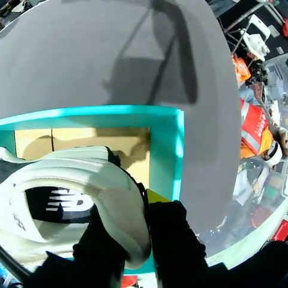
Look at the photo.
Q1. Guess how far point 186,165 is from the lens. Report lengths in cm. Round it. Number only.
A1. 28

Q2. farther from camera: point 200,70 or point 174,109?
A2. point 200,70

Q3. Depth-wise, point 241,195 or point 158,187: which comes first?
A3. point 158,187

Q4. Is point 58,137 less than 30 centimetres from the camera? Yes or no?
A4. yes

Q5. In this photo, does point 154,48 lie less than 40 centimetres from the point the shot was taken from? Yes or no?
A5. yes

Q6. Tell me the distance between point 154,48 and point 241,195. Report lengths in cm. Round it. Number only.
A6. 199

